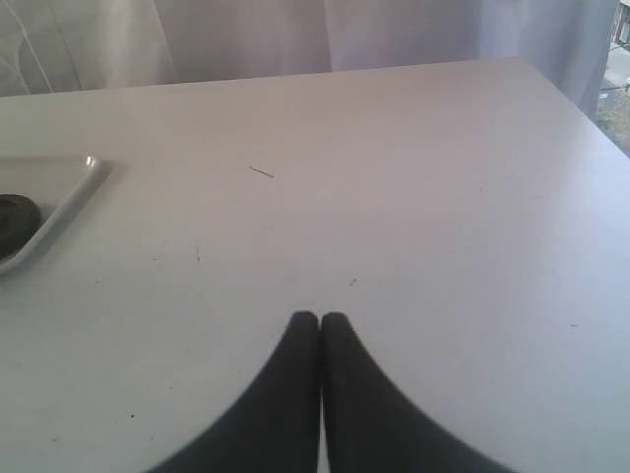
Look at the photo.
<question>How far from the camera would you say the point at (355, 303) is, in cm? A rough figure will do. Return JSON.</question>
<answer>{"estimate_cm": 33}</answer>
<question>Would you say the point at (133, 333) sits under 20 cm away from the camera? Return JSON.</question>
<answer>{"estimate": false}</answer>
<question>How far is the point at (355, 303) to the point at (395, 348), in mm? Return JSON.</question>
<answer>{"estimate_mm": 44}</answer>
